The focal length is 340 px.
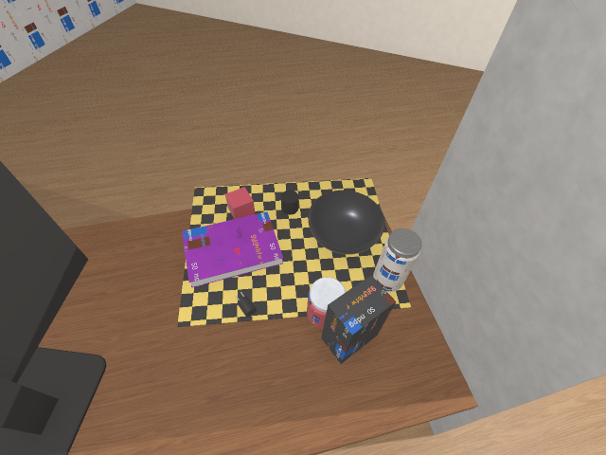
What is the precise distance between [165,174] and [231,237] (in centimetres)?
165.3

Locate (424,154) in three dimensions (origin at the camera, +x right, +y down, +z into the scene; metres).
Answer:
(0.866, -0.515, 2.433)

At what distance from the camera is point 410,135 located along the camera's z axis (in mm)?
2565

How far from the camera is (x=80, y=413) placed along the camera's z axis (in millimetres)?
598

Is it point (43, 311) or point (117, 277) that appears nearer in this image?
point (43, 311)

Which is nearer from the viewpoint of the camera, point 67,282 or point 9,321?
point 9,321

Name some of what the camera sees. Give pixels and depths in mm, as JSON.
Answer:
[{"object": "cylinder", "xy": [290, 202], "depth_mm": 856}, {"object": "bowl", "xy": [346, 222], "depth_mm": 875}, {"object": "jar", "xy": [397, 259], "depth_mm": 659}, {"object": "block", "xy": [240, 203], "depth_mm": 839}]

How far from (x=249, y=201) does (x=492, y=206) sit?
599mm

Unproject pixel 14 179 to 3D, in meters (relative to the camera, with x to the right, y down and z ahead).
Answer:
(-0.428, -0.071, 0.507)

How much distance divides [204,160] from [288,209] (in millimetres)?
1647

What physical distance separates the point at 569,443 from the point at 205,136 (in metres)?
2.61

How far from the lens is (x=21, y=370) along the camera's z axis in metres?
0.56

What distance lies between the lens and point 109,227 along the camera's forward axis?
85.3 cm

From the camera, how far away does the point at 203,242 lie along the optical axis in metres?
0.80

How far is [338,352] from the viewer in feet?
2.11

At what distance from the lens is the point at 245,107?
107.14 inches

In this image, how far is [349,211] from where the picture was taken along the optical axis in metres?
0.88

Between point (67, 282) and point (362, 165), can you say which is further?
point (362, 165)
